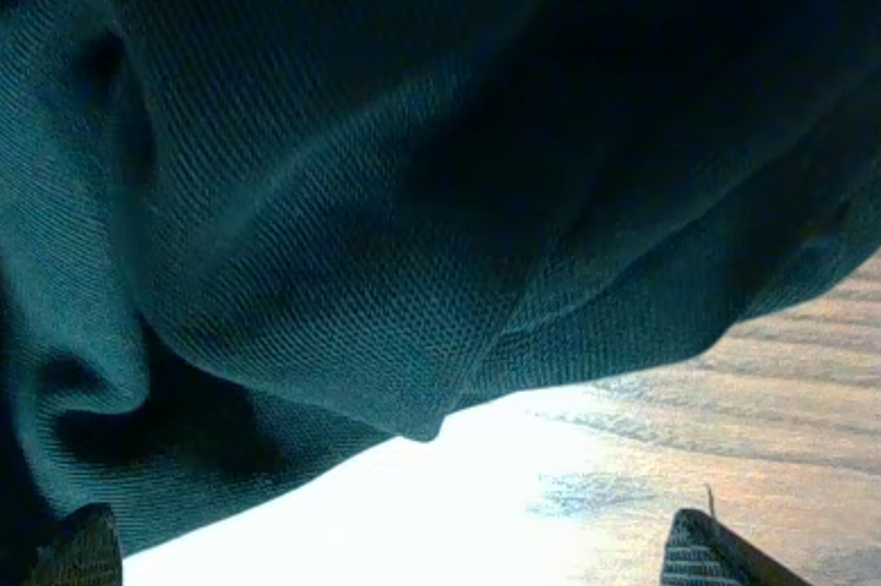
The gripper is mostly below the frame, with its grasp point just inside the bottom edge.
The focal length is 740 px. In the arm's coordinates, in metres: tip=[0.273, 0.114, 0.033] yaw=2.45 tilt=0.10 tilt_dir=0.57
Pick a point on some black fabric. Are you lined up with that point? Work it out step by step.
Black fabric: at (184, 184)
Going straight down, the gripper lands at: (401, 351)
Error right in the picture: about -0.022 m
Error up in the picture: about 0.050 m
Picture right, in the arm's axes = (cos(yaw), sin(yaw)) = (cos(2.45), sin(2.45)) = (-0.770, 0.638)
Picture up, in the arm's axes = (-sin(yaw), cos(yaw)) = (-0.638, -0.770)
Move = error right * picture right + error up * picture up = -0.022 * (-0.770, 0.638) + 0.050 * (-0.638, -0.770) = (-0.015, -0.053) m
Goal = tip + move = (0.273, 0.114) + (-0.015, -0.053) = (0.258, 0.061) m
Length of the move = sqrt((-0.015)^2 + (-0.053)^2) = 0.055 m
Lined up (within 0.02 m)? 0.055 >= 0.02, so no
